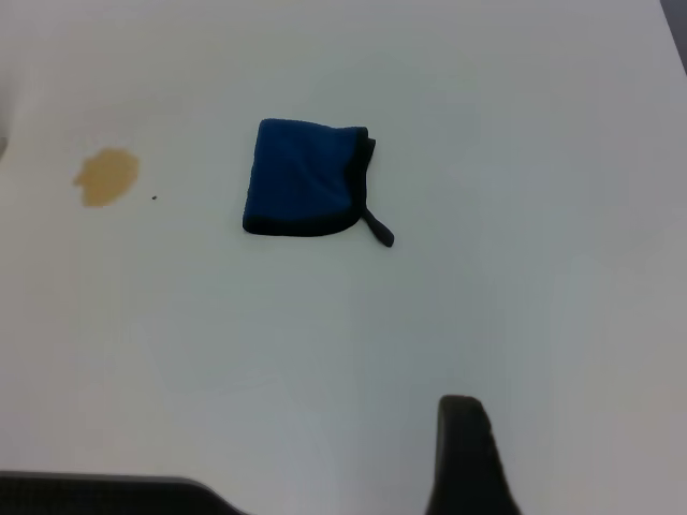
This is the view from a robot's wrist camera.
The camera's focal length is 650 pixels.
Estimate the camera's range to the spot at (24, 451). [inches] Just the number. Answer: 18.4
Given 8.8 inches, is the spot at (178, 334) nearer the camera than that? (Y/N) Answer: N
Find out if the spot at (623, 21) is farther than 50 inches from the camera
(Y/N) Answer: N
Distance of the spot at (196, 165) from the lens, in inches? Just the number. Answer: 23.9
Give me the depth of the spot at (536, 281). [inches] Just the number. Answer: 21.2
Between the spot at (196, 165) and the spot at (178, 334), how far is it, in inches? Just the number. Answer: 6.8
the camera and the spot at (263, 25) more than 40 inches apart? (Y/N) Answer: N
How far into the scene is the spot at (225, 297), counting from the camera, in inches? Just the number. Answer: 21.0
